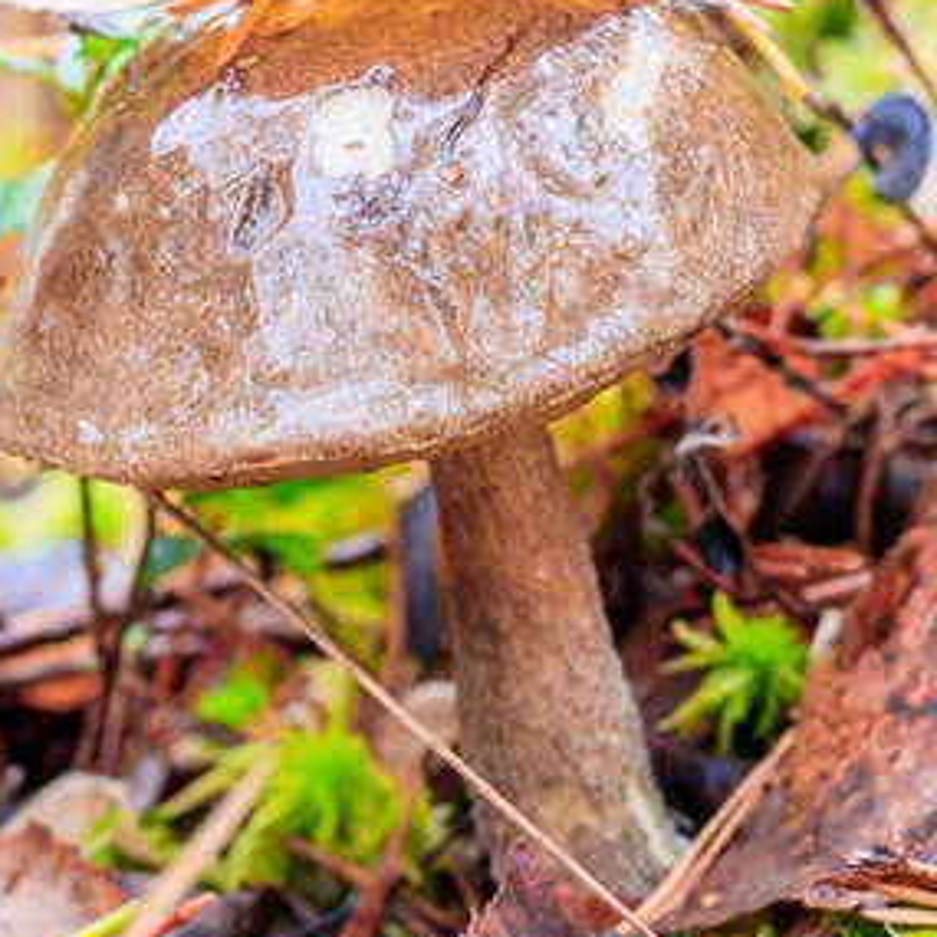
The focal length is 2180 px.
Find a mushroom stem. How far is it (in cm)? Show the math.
Pixel: (544, 662)
Edge pixels: (481, 442), (619, 892)
Span in the image = sqrt((619 - 481)^2 + (892 - 442)^2) = 471 px
Physical span ≈ 4.3 cm
Distance from the camera = focal length * physical span / span in the image = 2180 * 4.3 / 471 = 19.9 cm
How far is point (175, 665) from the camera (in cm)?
26.0
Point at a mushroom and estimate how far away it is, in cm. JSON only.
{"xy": [409, 261], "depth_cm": 15.7}
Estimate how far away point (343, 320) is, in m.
0.156
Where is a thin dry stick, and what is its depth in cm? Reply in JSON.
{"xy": [537, 836], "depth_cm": 17.3}
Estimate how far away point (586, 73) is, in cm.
16.2
